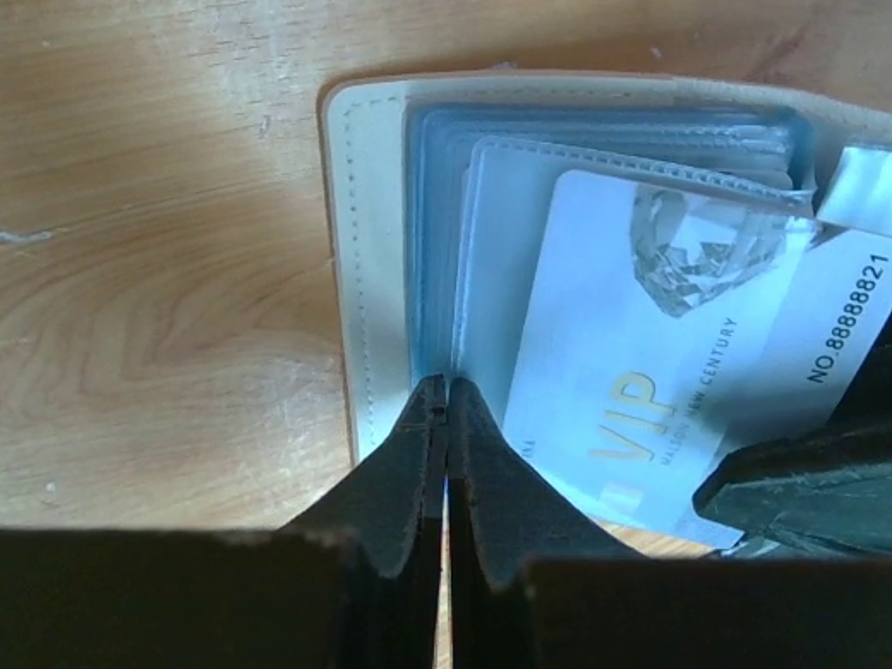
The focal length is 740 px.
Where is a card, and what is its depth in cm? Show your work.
Pixel: (664, 369)
Opposite edges: (526, 323), (839, 398)
Span in pixels = √((839 − 526)² + (398 − 323)²) = 322 px
True span ≈ 5.4 cm
Distance = focal length × true span / span in pixels = 740 × 5.4 / 322 = 12.4 cm
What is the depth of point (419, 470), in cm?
9.5
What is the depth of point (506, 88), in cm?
12.5
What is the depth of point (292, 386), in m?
0.14
